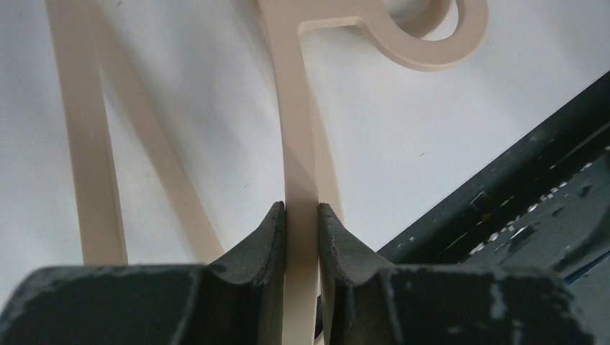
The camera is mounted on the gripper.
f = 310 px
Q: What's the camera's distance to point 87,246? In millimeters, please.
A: 162mm
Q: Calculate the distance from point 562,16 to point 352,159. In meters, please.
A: 0.174m
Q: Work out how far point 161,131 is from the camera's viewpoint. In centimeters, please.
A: 20.2cm
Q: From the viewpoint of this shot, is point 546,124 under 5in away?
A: nope
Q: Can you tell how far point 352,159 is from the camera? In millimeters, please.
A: 211mm
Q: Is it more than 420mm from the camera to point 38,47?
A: nope
